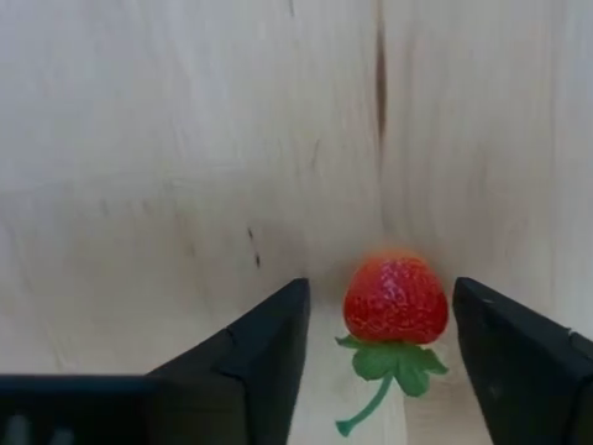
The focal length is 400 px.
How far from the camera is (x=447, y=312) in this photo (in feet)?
0.348

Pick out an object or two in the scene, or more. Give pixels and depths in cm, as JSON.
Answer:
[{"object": "red toy strawberry", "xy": [395, 300], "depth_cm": 10.2}]

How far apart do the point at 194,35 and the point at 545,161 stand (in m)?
0.100

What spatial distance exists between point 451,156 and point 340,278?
1.83 inches

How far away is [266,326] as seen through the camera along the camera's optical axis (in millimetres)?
76

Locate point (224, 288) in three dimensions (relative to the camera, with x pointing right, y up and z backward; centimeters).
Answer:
(-2.0, -1.9, -11.6)

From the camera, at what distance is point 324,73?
102 mm

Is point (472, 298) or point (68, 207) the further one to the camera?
point (68, 207)

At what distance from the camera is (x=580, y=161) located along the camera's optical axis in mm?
108

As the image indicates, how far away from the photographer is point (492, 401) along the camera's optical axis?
77mm

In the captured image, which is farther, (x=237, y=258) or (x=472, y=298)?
(x=237, y=258)

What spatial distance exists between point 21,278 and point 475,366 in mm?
118

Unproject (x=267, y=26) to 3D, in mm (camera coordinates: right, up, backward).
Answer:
(-7, 48, -99)

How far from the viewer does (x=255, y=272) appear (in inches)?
4.51

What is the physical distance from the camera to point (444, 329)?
10.6cm

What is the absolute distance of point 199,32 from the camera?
9.9cm

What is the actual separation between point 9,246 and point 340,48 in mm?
100

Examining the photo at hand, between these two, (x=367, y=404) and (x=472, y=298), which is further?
(x=367, y=404)
